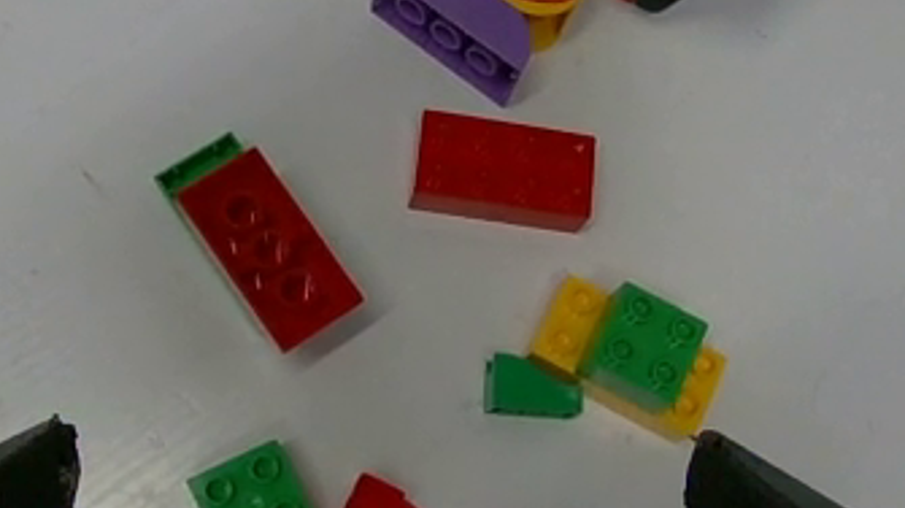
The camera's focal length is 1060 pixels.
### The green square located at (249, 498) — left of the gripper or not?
Yes

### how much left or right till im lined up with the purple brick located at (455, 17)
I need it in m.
Around 0.016 m to the right.

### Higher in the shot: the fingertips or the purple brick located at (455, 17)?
In the shot, the purple brick located at (455, 17) appears higher than the fingertips.

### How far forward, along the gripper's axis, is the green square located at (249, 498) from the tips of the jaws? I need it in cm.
About 9.0 cm, forward only.

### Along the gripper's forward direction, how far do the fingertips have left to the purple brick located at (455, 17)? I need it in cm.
23.9 cm more.

